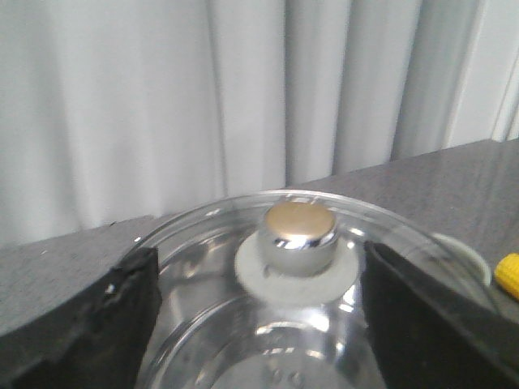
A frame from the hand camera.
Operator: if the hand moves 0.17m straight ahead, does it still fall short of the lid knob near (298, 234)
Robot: no
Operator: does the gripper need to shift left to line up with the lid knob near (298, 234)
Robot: no
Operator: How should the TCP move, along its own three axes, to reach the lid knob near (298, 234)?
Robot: 0.020m to the right, 0.024m down, 0.079m forward
